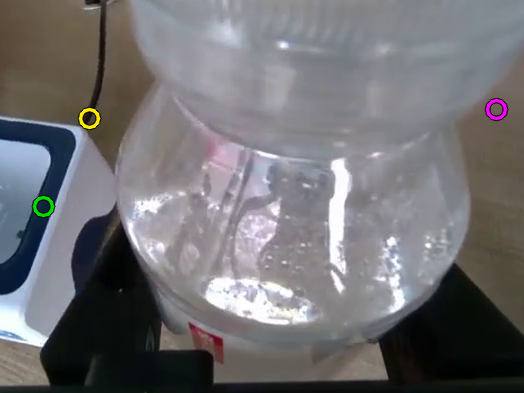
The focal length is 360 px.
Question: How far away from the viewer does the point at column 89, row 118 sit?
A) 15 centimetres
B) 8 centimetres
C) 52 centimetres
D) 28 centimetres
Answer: D) 28 centimetres

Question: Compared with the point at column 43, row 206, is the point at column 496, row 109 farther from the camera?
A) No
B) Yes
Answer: B) Yes

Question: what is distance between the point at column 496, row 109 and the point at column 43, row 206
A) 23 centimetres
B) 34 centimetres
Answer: B) 34 centimetres

